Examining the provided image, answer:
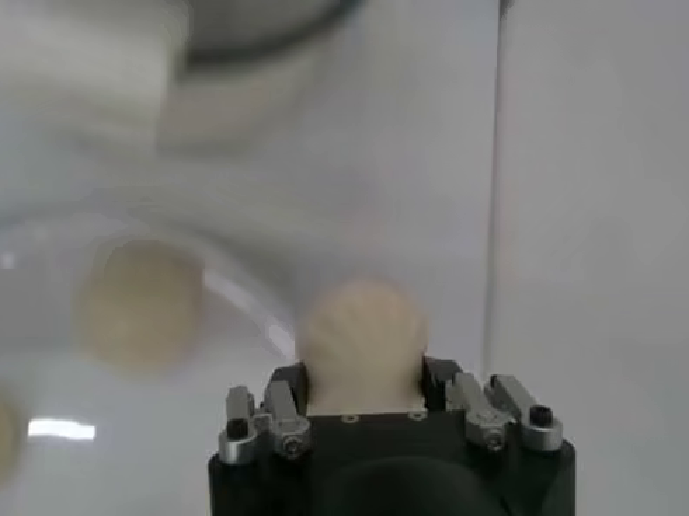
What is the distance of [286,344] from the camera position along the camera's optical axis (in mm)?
348

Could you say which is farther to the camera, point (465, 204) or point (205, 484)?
point (465, 204)

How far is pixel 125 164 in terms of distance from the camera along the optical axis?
1.031ft

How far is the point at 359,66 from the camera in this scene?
39.5 cm

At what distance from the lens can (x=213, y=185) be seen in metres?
0.336

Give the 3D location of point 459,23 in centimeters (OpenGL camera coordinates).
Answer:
(10.8, 22.1, -43.8)

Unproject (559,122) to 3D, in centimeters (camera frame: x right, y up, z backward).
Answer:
(19.8, 12.5, -42.7)

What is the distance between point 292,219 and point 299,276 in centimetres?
4.5

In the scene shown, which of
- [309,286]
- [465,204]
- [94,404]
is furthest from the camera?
[465,204]

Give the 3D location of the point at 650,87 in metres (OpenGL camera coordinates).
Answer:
(0.314, 0.175, -0.474)

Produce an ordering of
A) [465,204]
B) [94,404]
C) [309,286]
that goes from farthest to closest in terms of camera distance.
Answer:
[465,204] > [309,286] > [94,404]

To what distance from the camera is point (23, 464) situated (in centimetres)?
28.1

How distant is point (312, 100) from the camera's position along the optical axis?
1.232 feet

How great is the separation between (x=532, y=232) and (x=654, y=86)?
0.225m

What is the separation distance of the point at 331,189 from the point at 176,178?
0.119 meters

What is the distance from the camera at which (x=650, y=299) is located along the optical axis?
45.7 centimetres

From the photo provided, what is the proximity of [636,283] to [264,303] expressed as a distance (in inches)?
14.21

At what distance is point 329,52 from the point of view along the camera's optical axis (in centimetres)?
38.6

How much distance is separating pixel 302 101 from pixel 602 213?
29.8 centimetres

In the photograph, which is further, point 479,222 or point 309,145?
point 479,222

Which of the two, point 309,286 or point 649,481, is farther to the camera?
point 649,481

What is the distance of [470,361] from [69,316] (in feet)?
1.039

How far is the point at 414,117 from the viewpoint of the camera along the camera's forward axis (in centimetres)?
41.1
